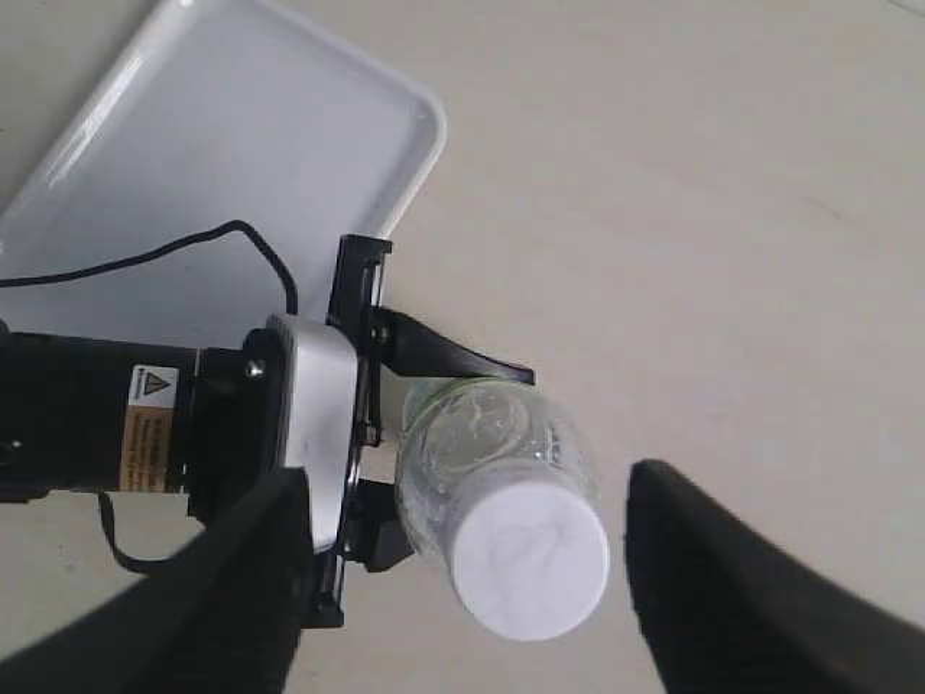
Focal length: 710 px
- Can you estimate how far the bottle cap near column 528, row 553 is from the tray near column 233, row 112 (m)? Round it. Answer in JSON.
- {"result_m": 0.34}
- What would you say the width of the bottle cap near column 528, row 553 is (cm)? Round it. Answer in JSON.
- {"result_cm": 4}
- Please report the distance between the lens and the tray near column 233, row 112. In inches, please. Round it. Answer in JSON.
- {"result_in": 16}
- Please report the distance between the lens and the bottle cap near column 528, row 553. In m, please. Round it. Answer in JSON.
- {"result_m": 0.17}
